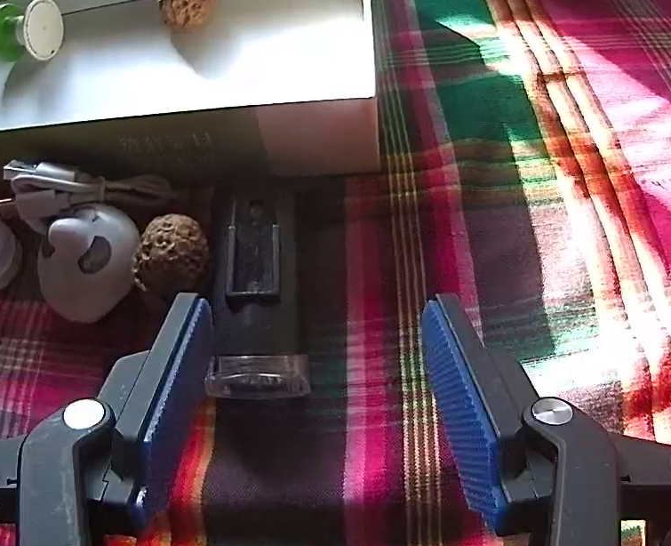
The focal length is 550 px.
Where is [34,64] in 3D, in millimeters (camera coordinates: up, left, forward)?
(109, 167, 253)

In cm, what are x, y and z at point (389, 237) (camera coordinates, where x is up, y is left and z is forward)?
(1.1, -1.7, 17.6)

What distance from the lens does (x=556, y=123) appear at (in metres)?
0.194

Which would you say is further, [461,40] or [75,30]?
[75,30]

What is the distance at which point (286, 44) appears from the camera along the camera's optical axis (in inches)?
9.19

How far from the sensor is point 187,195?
194 mm

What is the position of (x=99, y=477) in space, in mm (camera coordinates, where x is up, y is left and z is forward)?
(-32, 34, 72)

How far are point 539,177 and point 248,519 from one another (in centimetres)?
14.4

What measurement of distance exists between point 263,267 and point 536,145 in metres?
0.112

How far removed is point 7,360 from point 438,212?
15.6 cm

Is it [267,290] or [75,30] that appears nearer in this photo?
[267,290]

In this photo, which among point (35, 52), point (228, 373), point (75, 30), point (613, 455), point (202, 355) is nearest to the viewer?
point (613, 455)

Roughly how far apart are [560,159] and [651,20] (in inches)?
4.86

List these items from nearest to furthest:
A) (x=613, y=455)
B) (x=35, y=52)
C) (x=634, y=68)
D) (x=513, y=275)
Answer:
(x=613, y=455) → (x=513, y=275) → (x=634, y=68) → (x=35, y=52)

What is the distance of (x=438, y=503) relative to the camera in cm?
13.1

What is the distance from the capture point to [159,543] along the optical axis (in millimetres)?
132

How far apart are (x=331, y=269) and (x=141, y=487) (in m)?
0.109

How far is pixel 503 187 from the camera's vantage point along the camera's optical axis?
0.182 metres

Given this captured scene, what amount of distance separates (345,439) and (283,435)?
17 millimetres

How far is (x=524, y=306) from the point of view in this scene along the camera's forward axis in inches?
6.26

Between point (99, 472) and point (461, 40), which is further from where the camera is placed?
point (461, 40)

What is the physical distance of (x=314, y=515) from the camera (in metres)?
0.133

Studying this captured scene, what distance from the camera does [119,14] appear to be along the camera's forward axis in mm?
266
